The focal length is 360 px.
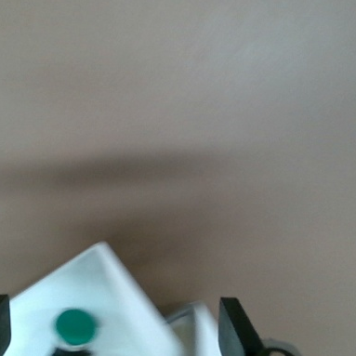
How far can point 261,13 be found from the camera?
33.6cm

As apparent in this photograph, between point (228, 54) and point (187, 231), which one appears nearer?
point (228, 54)

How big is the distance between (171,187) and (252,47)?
0.155 meters

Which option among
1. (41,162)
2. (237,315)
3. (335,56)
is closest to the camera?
(237,315)

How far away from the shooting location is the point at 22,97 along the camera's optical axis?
1.167ft

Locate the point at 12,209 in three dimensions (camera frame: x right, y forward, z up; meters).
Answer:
(-0.182, 0.380, -0.035)

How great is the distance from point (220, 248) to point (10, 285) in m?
0.243

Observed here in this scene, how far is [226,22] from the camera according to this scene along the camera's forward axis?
0.338m

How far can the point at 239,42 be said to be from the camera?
0.342 meters

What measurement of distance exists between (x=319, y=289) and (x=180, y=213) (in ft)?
0.540

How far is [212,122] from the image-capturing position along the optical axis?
35.7 cm

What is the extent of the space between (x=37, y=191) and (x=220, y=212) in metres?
0.195

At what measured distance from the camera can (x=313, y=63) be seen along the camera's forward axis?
13.55 inches

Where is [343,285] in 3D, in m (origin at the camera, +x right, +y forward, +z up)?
(0.169, 0.387, -0.110)

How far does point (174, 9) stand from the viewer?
13.26 inches

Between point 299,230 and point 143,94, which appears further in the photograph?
point 299,230

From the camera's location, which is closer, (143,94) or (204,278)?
(143,94)

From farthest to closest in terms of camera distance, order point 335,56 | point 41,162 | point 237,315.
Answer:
point 41,162 → point 335,56 → point 237,315

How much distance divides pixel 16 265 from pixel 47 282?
0.098 m

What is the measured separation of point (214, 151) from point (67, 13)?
0.649 ft

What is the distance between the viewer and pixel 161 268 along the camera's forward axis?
38.9 cm

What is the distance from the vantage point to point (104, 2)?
33.7cm

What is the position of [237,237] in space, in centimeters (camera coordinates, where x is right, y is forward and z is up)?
(6.1, 38.0, -6.1)
